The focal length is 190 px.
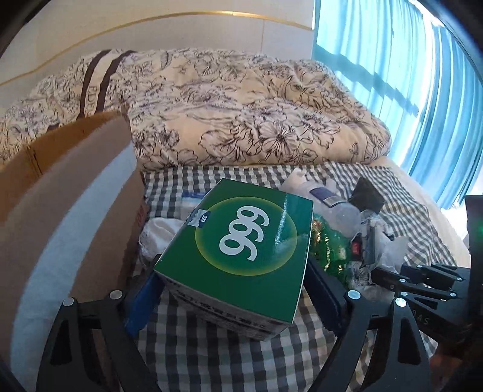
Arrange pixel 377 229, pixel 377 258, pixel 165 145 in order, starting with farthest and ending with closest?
pixel 165 145, pixel 377 229, pixel 377 258

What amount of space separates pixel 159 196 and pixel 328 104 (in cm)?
47.3

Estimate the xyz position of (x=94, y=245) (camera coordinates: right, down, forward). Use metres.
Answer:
(-0.103, 0.029, 0.107)

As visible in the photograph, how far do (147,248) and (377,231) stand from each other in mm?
261

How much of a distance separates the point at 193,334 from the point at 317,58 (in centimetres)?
149.6

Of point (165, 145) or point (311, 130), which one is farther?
point (311, 130)

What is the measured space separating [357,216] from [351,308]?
0.152 metres

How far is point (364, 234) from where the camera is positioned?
18.8cm

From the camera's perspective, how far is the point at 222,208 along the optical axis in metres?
0.121

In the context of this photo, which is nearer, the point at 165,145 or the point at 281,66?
the point at 165,145

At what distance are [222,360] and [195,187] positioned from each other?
0.252 metres

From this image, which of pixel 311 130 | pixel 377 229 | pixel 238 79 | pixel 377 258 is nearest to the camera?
pixel 377 258

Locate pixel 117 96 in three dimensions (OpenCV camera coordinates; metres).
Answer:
(-0.378, -0.358, 0.435)

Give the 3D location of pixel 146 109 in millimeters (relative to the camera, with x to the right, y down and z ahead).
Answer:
(-231, -257, 403)

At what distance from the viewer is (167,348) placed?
0.399ft

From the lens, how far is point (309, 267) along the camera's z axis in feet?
0.311

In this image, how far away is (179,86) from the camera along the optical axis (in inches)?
18.76

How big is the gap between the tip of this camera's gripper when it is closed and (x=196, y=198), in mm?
124

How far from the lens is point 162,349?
119 mm

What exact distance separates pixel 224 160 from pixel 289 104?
0.824ft

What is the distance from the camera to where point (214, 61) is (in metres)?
0.490

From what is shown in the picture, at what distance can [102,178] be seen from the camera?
125 millimetres

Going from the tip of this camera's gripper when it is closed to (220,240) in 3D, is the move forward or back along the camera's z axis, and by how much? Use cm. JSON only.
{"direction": "back", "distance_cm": 2.9}

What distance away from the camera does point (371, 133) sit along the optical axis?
0.360 metres

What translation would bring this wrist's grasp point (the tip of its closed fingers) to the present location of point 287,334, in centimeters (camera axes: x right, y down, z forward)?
(5.0, 8.5, 0.9)

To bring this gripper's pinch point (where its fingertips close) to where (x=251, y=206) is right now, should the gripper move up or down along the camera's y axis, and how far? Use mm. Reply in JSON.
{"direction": "up", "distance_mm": 35}

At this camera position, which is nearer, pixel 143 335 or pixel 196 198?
pixel 143 335
